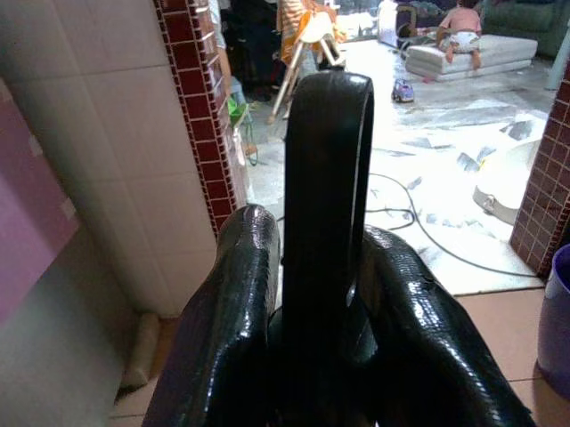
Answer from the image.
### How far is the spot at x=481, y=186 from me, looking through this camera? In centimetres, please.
Roughly 144.1 cm.

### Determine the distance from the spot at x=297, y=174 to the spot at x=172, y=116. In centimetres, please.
Roughly 80.0 cm.

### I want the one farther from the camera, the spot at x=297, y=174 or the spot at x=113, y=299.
The spot at x=113, y=299.

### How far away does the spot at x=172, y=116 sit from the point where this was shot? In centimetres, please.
Roughly 79.7 cm.

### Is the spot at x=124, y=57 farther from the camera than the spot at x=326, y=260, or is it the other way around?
The spot at x=124, y=57.

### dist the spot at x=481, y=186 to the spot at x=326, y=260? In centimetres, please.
Roughly 158.1 cm.

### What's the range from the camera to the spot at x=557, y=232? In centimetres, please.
Roughly 102.3 cm.

